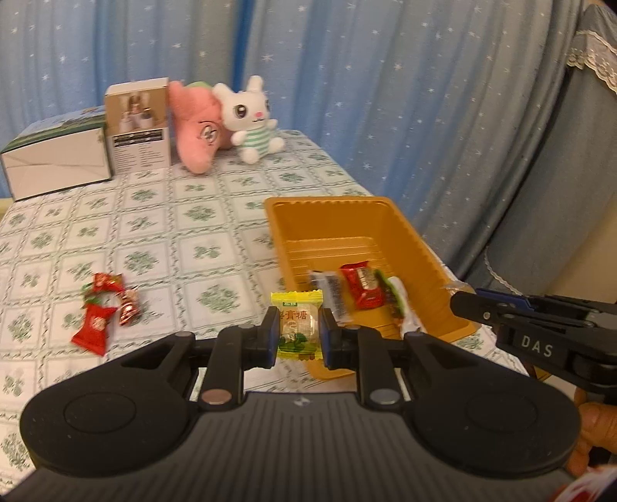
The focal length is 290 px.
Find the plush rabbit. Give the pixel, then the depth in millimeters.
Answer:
(252,119), 566 millimeters

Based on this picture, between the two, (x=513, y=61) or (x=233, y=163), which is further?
(x=513, y=61)

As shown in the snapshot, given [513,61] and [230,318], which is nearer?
[230,318]

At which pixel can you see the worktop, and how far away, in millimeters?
[162,247], 401 millimeters

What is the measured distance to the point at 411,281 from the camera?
39.8 cm

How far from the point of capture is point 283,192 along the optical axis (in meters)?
0.551

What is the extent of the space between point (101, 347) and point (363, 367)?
32.1 cm

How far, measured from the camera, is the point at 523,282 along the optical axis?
1000 mm

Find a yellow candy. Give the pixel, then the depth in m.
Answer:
(297, 328), 0.147 m

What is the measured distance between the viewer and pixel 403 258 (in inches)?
16.49

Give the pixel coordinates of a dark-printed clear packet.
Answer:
[332,295]

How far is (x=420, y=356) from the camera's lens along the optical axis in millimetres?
78

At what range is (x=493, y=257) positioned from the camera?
1.127m

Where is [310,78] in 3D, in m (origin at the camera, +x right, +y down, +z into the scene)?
(0.029, -0.499, 0.771)

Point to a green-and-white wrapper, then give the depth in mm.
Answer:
(397, 305), 358 mm

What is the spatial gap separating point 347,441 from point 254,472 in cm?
1.9

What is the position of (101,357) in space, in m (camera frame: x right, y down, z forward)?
(-0.232, 0.132, 0.257)

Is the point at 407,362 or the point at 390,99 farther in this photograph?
the point at 390,99

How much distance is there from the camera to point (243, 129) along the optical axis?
57.3 centimetres

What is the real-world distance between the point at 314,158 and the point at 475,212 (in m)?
0.861

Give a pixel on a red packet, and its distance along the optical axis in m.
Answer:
(362, 285), 0.367 m

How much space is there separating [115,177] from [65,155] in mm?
133

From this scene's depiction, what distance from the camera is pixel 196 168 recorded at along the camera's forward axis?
542 mm
